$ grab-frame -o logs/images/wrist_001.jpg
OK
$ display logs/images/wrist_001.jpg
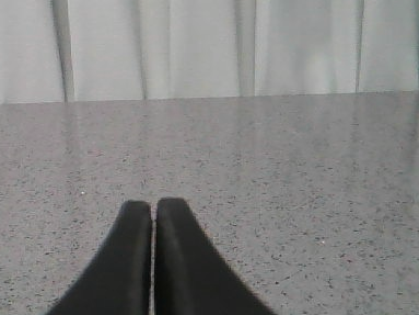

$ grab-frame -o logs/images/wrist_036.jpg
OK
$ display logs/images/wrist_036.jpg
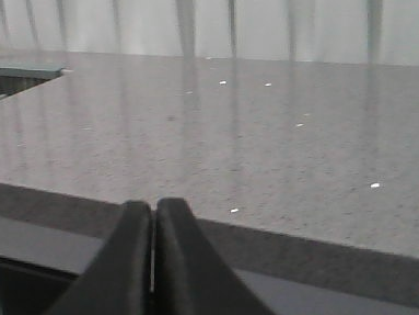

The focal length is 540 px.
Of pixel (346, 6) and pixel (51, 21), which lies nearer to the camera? Pixel (346, 6)
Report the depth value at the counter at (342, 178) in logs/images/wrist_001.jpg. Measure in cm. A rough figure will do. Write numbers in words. Fifty-two centimetres
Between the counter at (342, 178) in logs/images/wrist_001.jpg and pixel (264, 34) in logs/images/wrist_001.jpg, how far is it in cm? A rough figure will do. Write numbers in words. Thirty centimetres
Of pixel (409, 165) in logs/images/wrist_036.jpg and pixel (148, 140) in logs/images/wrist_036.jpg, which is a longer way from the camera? Pixel (148, 140) in logs/images/wrist_036.jpg
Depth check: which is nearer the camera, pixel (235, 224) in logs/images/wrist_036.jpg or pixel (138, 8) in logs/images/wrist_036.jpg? Pixel (235, 224) in logs/images/wrist_036.jpg
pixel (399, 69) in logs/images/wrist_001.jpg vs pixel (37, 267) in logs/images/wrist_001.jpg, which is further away Pixel (399, 69) in logs/images/wrist_001.jpg
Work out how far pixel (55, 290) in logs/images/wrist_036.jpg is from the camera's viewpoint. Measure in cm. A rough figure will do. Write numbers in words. Fifty-seven centimetres
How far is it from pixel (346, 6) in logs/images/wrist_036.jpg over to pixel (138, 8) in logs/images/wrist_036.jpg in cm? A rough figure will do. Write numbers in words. Forty-two centimetres
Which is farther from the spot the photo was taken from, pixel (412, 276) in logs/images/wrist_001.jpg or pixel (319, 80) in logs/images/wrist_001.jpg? Pixel (319, 80) in logs/images/wrist_001.jpg
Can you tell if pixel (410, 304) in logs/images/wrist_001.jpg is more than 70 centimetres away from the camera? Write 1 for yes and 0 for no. 0
